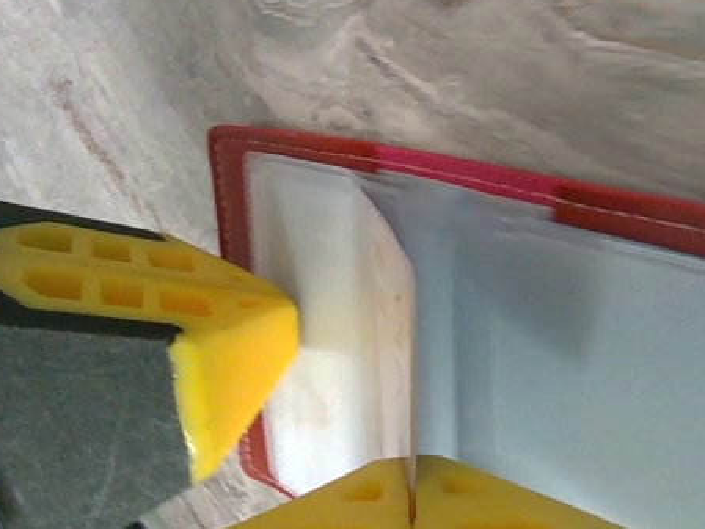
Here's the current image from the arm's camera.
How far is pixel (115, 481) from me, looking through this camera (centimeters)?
About 12.0 cm.

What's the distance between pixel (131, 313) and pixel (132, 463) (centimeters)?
It comes to 2.9 cm.

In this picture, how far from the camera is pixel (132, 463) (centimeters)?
Its depth is about 12.0 cm.

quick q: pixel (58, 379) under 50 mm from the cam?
no

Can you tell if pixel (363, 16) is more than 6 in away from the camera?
no

